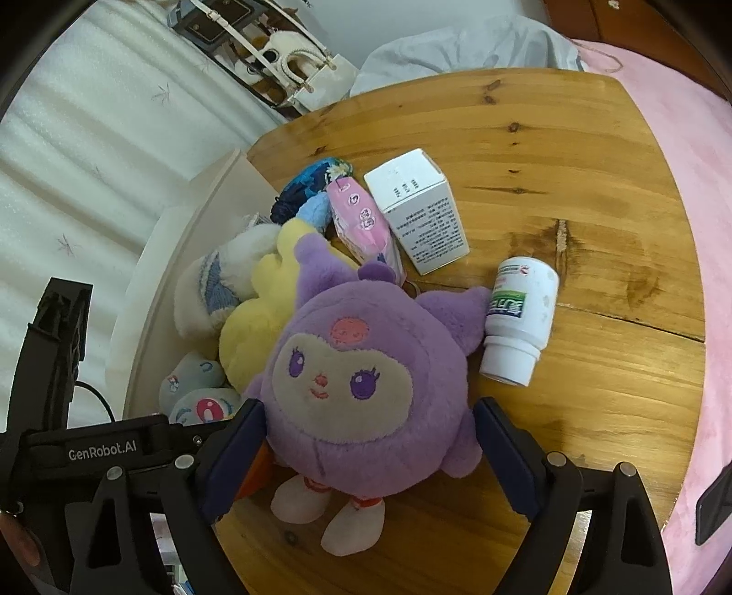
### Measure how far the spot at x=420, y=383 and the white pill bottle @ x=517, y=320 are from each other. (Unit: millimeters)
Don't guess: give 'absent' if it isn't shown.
About 50 millimetres.

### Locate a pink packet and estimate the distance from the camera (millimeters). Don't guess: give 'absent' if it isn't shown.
x=361, y=219, 152 millimetres

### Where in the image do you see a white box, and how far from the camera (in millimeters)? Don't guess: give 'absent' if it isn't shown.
x=416, y=211, 120 millimetres

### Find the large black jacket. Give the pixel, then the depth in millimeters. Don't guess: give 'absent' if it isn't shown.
absent

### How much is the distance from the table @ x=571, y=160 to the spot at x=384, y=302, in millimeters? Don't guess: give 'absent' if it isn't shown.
About 177 millimetres.

